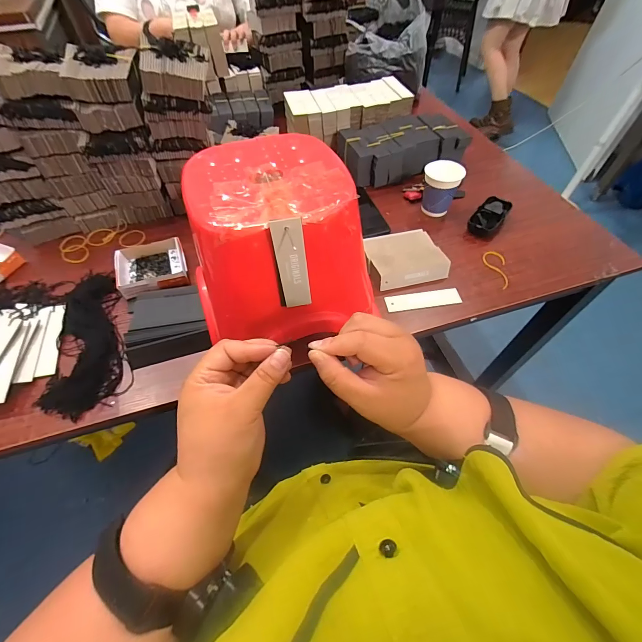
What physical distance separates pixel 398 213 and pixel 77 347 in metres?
0.636

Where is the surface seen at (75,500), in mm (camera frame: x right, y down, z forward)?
(-778, 568, 1050)

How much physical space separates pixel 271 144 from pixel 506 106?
7.412 feet

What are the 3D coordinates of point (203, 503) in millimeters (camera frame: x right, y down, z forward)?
(-81, 126, 228)

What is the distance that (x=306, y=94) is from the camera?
0.823 meters

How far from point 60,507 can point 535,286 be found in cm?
142.6

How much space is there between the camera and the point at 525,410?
31.1 cm

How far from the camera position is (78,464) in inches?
42.68

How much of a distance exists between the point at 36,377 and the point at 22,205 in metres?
0.355

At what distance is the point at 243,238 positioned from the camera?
34.8 cm

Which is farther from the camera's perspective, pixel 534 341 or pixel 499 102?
pixel 499 102

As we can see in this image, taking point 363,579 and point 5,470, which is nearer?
point 363,579

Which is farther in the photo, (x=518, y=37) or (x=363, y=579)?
(x=518, y=37)

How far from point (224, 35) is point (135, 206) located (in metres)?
0.713

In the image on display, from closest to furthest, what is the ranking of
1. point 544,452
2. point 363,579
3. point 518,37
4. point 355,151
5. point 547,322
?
point 363,579 < point 544,452 < point 355,151 < point 547,322 < point 518,37

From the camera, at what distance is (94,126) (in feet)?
1.785

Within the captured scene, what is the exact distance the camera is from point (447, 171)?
643 millimetres

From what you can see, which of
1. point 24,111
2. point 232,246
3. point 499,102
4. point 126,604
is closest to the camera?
point 126,604

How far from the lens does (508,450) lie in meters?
0.283

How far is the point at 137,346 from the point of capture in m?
0.488

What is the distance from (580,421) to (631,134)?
2.202 metres

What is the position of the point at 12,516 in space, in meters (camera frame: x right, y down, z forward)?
(-0.918, 0.582, 0.984)

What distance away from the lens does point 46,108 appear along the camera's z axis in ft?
1.757
